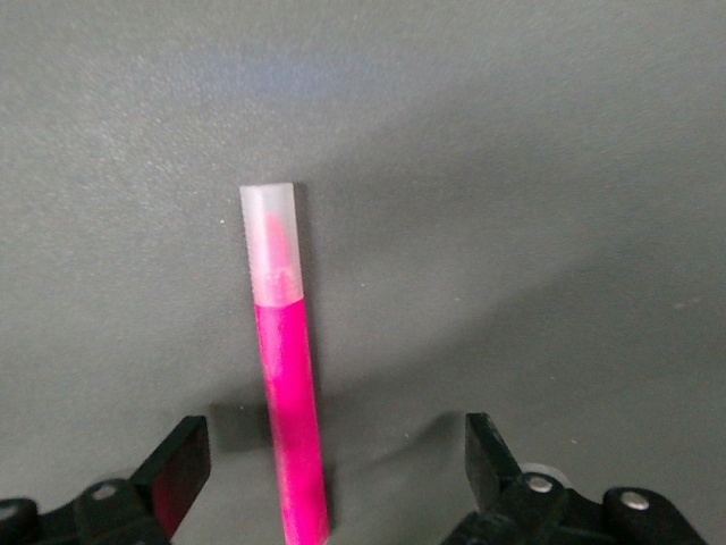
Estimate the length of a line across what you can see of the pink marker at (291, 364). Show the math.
Real span ≈ 1.6 cm
Edges: (262, 367), (311, 362)
Span in the image = √((311 - 262)² + (367 - 362)²) = 49 px
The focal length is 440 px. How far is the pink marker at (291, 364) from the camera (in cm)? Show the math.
Distance from the camera = focal length · real span / span in the image = 440 · 1.6 / 49 = 14.4 cm
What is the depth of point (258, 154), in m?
0.13
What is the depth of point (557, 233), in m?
0.14
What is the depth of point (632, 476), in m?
0.17
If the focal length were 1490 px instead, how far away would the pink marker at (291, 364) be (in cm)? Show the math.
Distance from the camera = focal length · real span / span in the image = 1490 · 1.6 / 49 = 48.7 cm
